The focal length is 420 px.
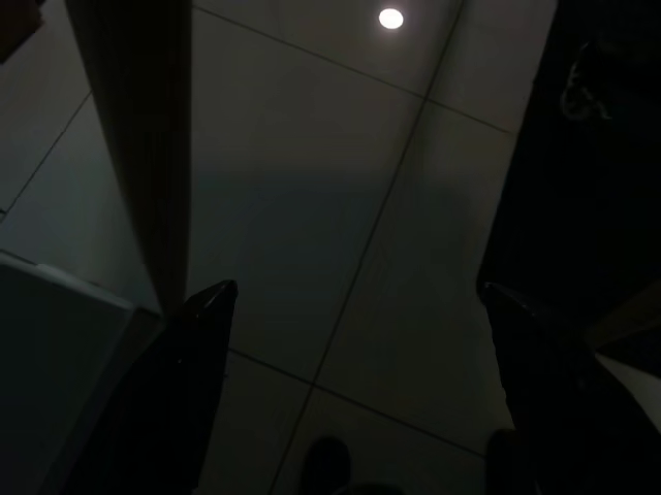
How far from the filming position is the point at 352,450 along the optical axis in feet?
2.070

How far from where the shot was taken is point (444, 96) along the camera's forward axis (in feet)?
2.801

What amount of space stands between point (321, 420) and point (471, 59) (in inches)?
30.83

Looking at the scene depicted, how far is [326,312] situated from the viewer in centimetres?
69.2

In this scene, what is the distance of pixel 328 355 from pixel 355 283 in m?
0.130

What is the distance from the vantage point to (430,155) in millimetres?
813

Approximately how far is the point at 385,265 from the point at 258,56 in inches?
19.83

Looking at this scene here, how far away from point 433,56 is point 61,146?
76.0cm

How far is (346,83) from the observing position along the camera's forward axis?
846 millimetres

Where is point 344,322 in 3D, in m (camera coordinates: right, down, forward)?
(0.023, 0.124, 0.690)

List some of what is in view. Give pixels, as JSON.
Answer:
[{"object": "tiled floor", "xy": [341, 228]}, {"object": "wooden leg", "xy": [139, 144]}]

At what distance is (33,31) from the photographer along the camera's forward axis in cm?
82.4

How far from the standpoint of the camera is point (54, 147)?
752mm

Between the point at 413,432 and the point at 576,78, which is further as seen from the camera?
the point at 576,78

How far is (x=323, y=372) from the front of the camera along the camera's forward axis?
662 mm

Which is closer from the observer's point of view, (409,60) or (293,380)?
(293,380)

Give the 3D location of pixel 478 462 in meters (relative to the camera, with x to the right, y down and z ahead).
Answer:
(0.230, 0.334, 0.637)
